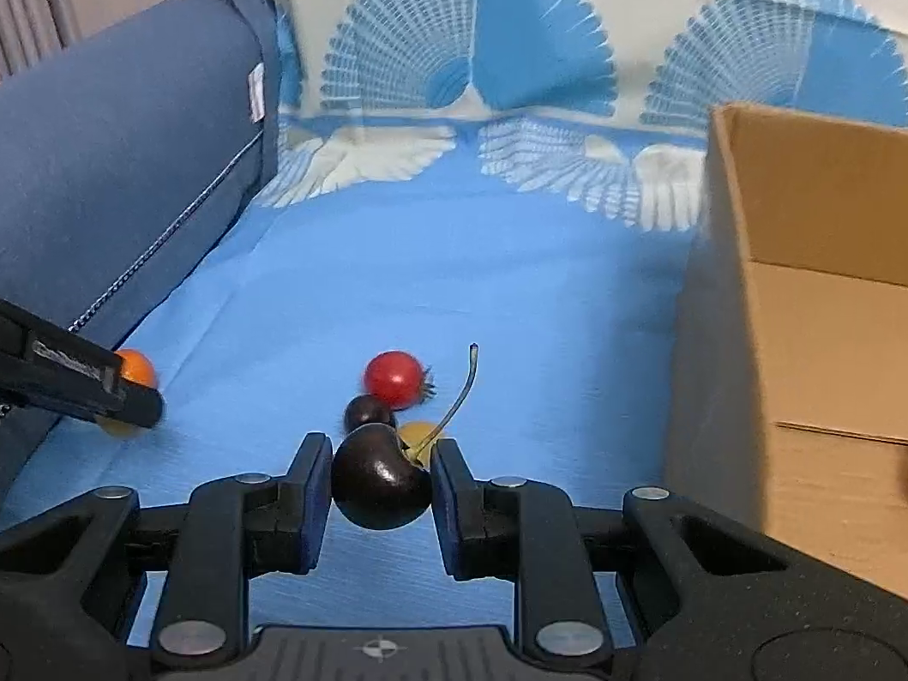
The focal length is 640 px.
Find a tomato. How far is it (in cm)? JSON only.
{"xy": [395, 375], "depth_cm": 33.8}
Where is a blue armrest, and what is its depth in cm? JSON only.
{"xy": [99, 173], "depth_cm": 39.8}
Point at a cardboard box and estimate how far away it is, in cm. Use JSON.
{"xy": [881, 286], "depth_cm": 32.0}
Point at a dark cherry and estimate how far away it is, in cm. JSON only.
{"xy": [381, 491], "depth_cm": 12.8}
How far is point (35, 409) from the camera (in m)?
0.354
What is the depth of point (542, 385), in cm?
34.8
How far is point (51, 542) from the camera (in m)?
0.077
